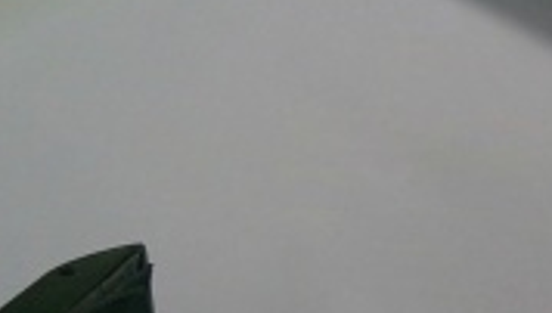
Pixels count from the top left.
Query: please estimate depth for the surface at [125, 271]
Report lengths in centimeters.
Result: The range from the camera to the surface at [125, 271] is 8.7 cm.
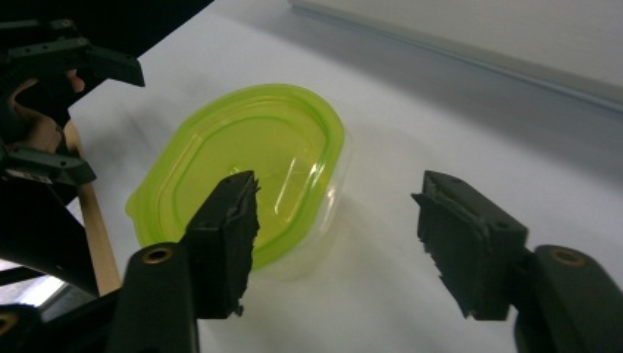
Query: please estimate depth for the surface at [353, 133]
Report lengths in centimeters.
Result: The range from the camera to the surface at [353, 133] is 21.5 cm.
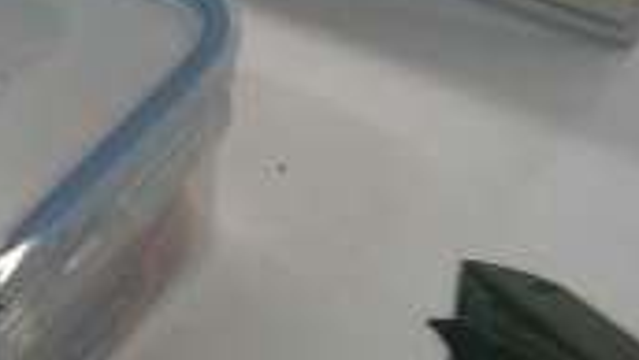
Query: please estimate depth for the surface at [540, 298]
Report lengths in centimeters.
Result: The range from the camera to the surface at [540, 298] is 9.1 cm.
